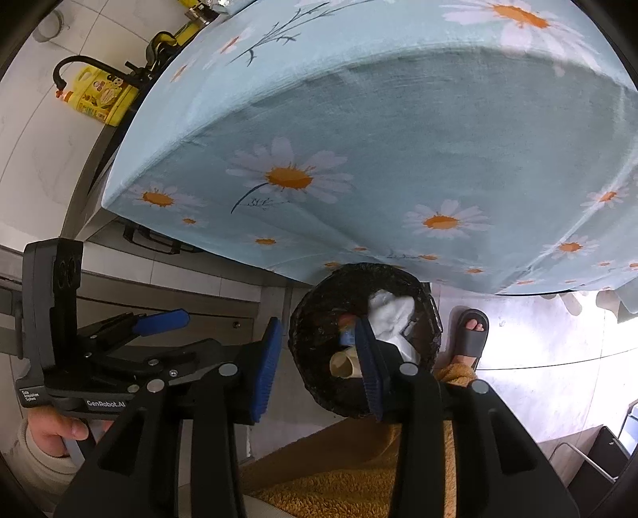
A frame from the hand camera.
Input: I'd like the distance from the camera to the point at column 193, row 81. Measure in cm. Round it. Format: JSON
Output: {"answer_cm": 10}
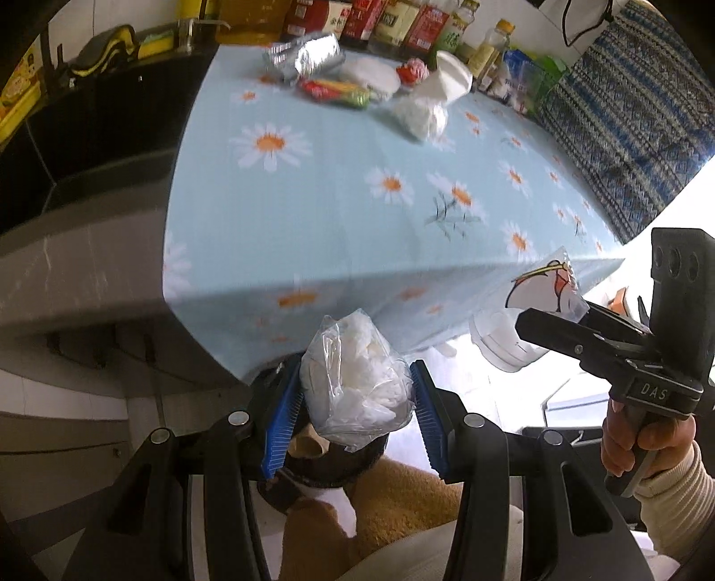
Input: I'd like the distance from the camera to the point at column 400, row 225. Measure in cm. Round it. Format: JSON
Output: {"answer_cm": 19}
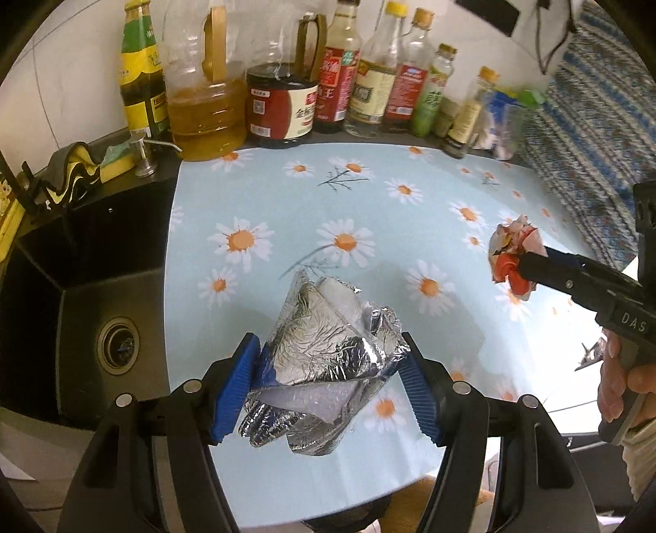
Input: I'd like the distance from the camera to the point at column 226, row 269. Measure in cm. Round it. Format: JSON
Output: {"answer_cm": 22}
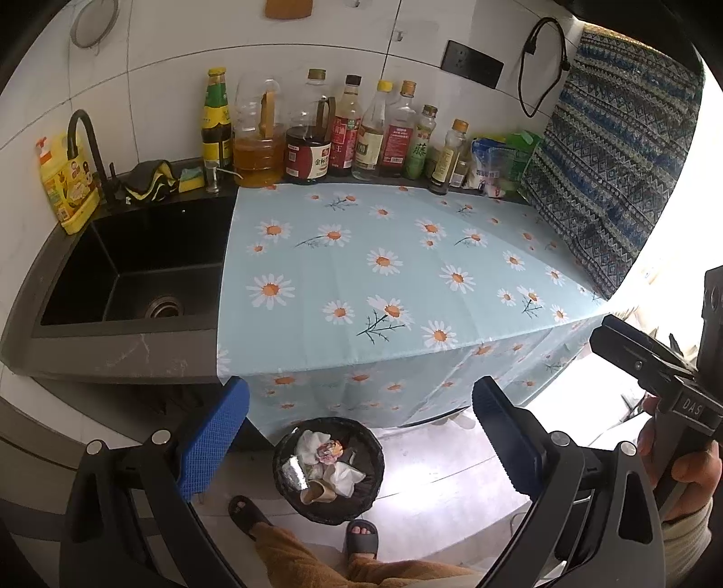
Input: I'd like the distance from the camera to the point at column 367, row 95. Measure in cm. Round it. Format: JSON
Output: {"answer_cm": 51}
